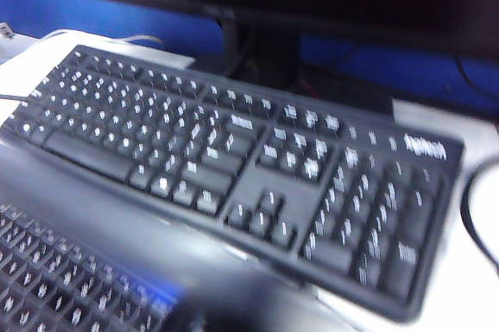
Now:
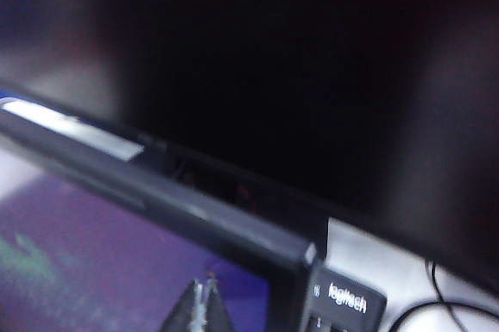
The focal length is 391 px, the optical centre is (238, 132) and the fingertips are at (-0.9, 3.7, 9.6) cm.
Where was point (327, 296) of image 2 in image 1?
[405, 149]
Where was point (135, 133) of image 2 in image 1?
[198, 7]
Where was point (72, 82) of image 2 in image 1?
out of view
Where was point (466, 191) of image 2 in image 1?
out of view
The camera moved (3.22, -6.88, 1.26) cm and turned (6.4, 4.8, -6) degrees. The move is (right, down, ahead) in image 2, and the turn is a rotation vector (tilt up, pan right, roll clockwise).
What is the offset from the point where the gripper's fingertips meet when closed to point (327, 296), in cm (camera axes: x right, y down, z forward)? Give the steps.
In image 1: (405, 149)
Lens distortion: small
Corrected for the turn = (405, 149) rotated by (-6.4, -4.8, 6) degrees = (365, 207)
Disparity in y = 207 − 296 = -89 px
Pixels from centre = 207 − 132 = 75 px
Depth = (focal length × move down − pixels from centre × move ahead) / disparity = (391 × (-6.88) − 75 × 1.26) / (-89) = (-2690.08 − 94.5) / (-89) = -2784.58 / (-89) = 31.3 cm
Right of the camera = (x − centre x) × depth / focal length = (327 − 238) × 31.3 / 391 = 7.1 cm
Down from the camera = (y − centre y) × depth / focal length = (296 − 132) × 31.3 / 391 = 13.1 cm
From the fingertips = (right, down, depth) − fingertips = (7.1, 13.1, 31.3) − (-0.9, 3.7, 9.6) = (8.0, 9.4, 21.7) cm
Between the fingers? no
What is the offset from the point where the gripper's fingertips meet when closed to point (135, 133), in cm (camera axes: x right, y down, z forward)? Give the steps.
In image 1: (198, 7)
Lens distortion: small
Corrected for the turn = (198, 7) rotated by (-6.4, -4.8, 6) degrees = (177, 47)
Disparity in y = 47 − 133 = -86 px
Pixels from centre = 47 − 132 = -85 px
Depth = (focal length × move down − pixels from centre × move ahead) / disparity = (391 × (-6.88) − (-85) × 1.26) / (-86) = (-2690.08 − (-107.1)) / (-86) = -2582.98 / (-86) = 30.0 cm
Right of the camera = (x − centre x) × depth / focal length = (135 − 238) × 30.0 / 391 = -7.9 cm
Down from the camera = (y − centre y) × depth / focal length = (133 − 132) × 30.0 / 391 = 0.1 cm
From the fingertips = (right, down, depth) − fingertips = (-7.9, 0.1, 30.0) − (-0.9, 3.7, 9.6) = (-7.0, -3.6, 20.4) cm
Between the fingers? no
